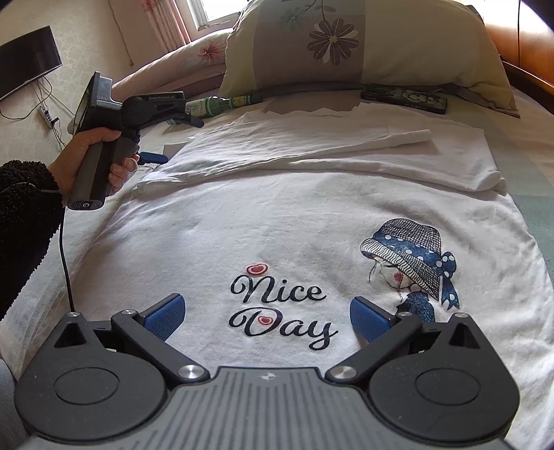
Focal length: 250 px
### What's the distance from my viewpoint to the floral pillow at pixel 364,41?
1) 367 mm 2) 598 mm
1

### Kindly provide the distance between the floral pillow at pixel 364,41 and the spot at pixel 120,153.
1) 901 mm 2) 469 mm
2

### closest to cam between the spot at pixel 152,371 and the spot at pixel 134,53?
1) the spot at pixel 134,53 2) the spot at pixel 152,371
2

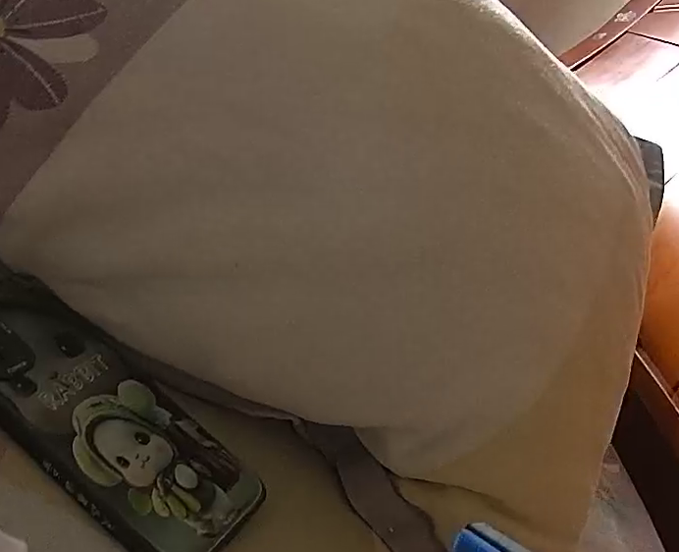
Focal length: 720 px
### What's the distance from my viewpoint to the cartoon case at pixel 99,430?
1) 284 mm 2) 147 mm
1

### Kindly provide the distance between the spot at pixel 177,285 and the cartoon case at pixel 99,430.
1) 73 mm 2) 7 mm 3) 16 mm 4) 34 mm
1

